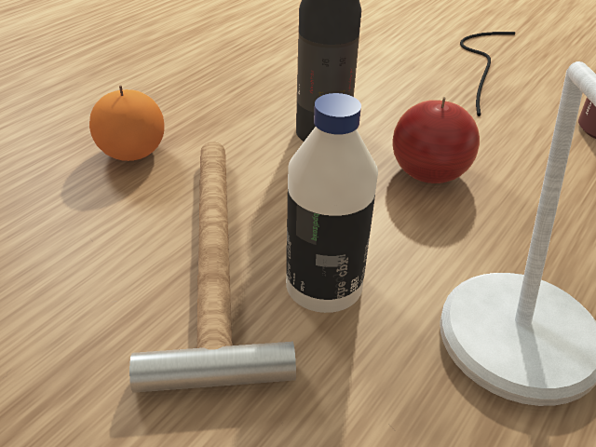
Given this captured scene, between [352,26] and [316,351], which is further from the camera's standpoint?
[352,26]

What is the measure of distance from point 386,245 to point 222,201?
0.151 meters

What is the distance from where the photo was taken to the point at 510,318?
1.499 feet

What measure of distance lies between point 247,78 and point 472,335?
0.457m

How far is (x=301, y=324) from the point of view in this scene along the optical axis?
0.471 m

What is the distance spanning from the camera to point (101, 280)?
50.0cm

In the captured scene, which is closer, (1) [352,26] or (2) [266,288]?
(2) [266,288]

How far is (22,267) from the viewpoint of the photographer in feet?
1.671

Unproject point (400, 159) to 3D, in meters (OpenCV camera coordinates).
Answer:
(0.098, -0.061, 0.589)

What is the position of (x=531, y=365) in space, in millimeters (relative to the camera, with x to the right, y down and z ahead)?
(161, 98, 425)

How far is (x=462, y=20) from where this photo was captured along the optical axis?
92.2cm

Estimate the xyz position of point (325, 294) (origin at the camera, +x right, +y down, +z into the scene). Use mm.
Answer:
(21, 54, 467)

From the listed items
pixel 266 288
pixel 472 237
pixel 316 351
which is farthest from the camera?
pixel 472 237

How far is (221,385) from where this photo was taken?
1.369ft

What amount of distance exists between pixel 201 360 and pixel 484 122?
452 mm

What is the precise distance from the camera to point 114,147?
592 millimetres

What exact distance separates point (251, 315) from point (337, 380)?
86mm

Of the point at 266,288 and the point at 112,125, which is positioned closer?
the point at 266,288

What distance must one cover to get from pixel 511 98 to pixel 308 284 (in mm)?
426

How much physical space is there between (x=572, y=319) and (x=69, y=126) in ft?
1.752

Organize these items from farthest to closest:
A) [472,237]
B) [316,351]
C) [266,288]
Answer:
1. [472,237]
2. [266,288]
3. [316,351]

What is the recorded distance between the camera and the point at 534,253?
16.92 inches

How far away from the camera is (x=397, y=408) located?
0.418 metres
